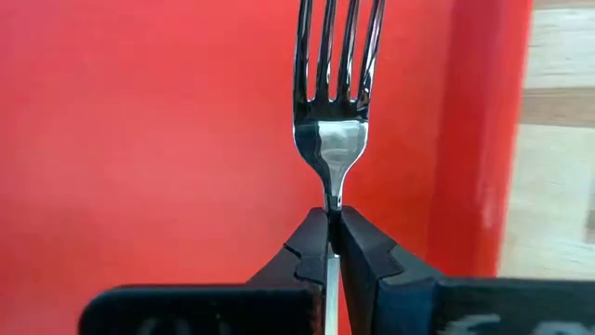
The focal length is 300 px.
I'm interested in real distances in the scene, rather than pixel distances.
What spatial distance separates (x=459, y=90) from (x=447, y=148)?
0.02m

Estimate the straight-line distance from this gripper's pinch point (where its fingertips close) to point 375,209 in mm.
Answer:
36

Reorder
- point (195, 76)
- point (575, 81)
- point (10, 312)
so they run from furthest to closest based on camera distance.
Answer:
point (10, 312), point (195, 76), point (575, 81)

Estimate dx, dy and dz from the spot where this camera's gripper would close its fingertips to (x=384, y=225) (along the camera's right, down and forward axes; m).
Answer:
(0.026, 0.007, 0.027)

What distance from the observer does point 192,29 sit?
0.523ft

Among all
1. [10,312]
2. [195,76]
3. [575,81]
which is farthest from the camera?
[10,312]

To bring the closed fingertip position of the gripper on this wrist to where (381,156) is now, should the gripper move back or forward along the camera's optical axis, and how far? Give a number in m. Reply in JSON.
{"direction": "forward", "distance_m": 0.026}

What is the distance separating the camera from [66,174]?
0.19m

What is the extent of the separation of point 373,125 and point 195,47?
0.10 meters

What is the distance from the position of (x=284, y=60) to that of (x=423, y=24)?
64 mm

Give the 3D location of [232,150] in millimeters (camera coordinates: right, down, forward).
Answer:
(-37, -9, 156)

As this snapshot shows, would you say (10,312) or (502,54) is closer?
(502,54)

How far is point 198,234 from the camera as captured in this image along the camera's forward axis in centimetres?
16.3

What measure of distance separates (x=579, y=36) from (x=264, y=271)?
0.14m

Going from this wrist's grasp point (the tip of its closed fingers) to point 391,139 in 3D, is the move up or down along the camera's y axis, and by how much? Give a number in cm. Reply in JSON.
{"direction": "up", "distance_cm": 3.1}

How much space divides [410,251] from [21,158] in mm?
251

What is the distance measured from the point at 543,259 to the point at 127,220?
0.692ft

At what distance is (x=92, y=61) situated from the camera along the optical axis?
181 mm

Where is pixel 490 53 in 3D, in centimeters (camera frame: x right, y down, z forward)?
(7.5, -4.6, 12.0)

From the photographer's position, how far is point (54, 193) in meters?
0.20

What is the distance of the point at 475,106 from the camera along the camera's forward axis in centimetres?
12.2

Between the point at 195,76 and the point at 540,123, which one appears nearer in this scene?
the point at 540,123

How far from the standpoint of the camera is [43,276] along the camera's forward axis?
20.2 centimetres

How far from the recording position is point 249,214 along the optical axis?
0.15 metres

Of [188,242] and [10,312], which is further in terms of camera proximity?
[10,312]

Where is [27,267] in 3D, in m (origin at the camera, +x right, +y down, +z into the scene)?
(-0.191, 0.068, 0.206)

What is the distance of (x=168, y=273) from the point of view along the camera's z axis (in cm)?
17.2
